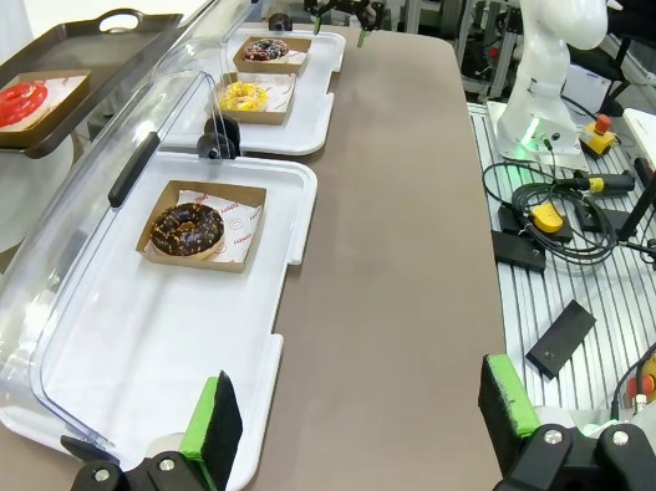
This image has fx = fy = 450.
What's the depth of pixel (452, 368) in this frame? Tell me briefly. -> Close to 18.6 inches.
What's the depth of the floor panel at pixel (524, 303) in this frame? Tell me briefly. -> Close to 27.9 inches.
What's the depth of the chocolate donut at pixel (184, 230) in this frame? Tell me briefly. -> Close to 21.4 inches.
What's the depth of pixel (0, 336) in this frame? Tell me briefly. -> Close to 11.4 inches.
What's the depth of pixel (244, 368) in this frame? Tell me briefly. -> Close to 18.0 inches.
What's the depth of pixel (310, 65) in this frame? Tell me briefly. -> Close to 34.5 inches.
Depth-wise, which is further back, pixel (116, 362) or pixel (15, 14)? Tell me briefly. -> Pixel (15, 14), by depth.
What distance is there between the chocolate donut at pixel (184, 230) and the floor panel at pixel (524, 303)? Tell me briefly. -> Around 21.6 inches.
